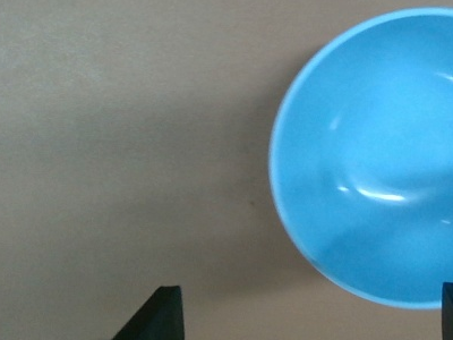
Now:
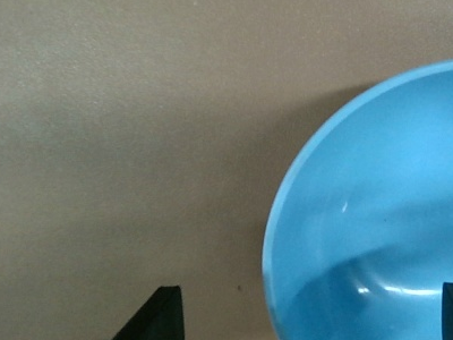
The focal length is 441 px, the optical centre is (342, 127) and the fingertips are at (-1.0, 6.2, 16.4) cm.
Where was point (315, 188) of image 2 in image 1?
[306, 118]
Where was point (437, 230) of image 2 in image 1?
[403, 150]
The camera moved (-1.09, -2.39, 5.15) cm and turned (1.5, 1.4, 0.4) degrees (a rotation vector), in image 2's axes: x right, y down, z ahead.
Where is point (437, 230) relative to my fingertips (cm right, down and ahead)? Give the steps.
Same point in image 1: (403, 150)
Lens distortion: small
Corrected for the turn = (403, 150) rotated by (-1.5, -1.4, -0.4) degrees = (392, 161)
Parallax in y = 161 - 230 = -69 px
Pixels from centre = 161 - 127 = 34 px
Depth = (focal length * move down - pixels from centre * move ahead) / parallax = (441 * (-2.39) - 34 * 5.15) / (-69) = (-1053.99 - 175.1) / (-69) = -1229.09 / (-69) = 17.8 cm
Right of the camera = (x - centre x) * depth / focal length = (437 - 342) * 17.8 / 441 = 3.8 cm
Down from the camera = (y - centre y) * depth / focal length = (230 - 127) * 17.8 / 441 = 4.2 cm
From the fingertips = (right, down, depth) - fingertips = (3.8, 4.2, 17.8) - (-1.0, 6.2, 16.4) = (4.8, -2.0, 1.4) cm
Is that point where the fingertips would close? no
